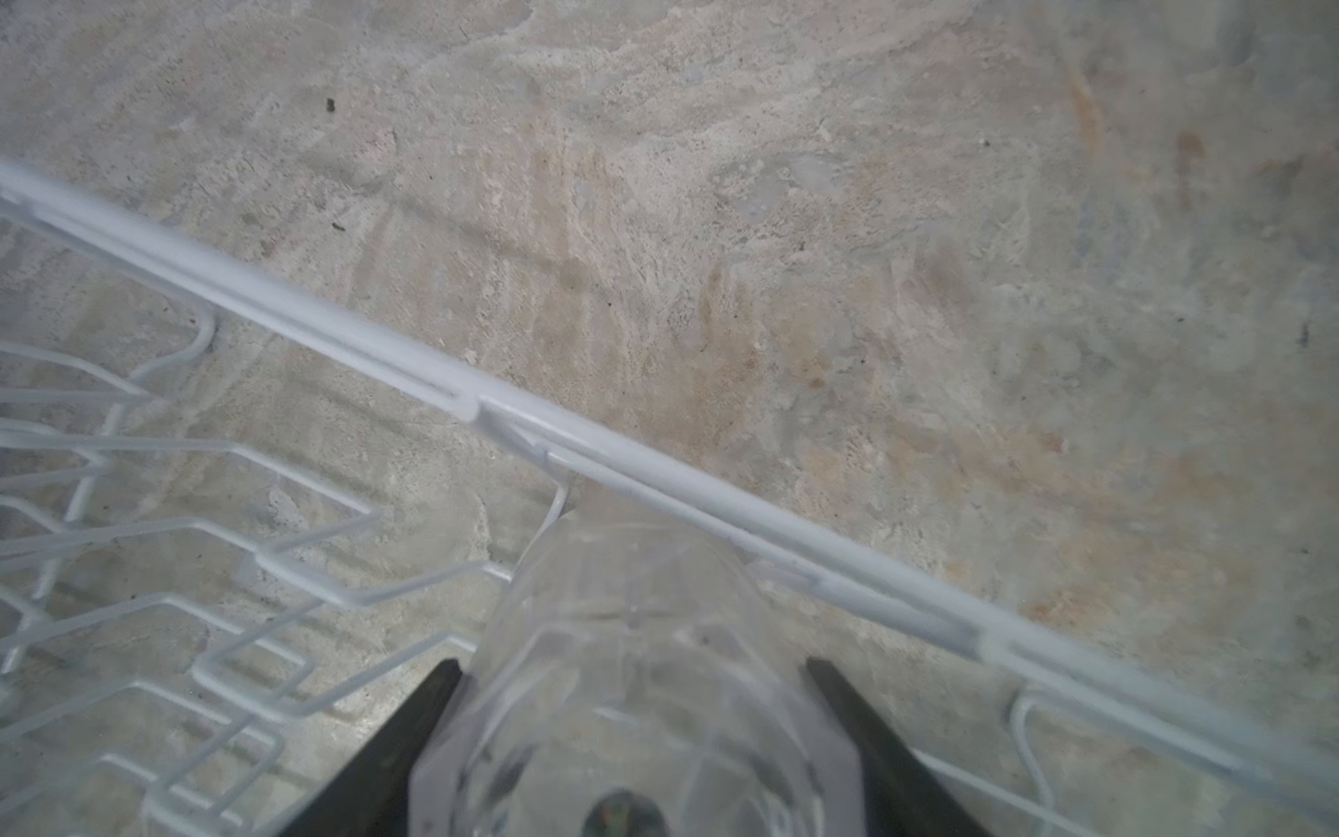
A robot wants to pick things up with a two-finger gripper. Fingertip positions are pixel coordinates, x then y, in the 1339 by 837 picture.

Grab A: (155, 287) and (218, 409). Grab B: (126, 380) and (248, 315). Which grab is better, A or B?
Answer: A

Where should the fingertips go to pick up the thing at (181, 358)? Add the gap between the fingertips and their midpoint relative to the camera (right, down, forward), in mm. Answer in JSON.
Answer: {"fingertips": [[155, 319], [216, 388]], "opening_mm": 36, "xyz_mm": [-173, -24, 182]}

